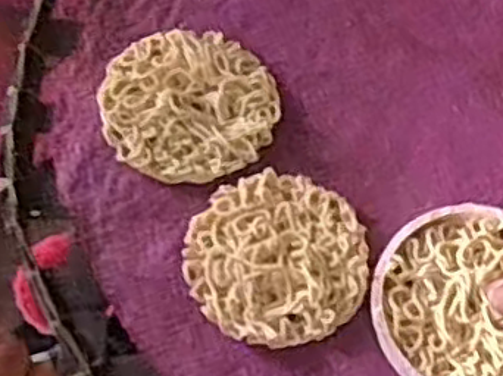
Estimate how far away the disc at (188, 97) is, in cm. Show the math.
Endpoints: (97, 106), (281, 106)
True span: about 8.3 cm
Span in the image = 281 - 97 = 184 px
Focal length: about 890 px
Depth = focal length * true span / span in the image = 890 * 8.3 / 184 = 40.1 cm
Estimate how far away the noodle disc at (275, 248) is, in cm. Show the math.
Endpoints: (181, 258), (369, 258)
True span: about 8.0 cm
Span in the image = 369 - 181 = 188 px
Depth = focal length * true span / span in the image = 890 * 8.0 / 188 = 37.9 cm
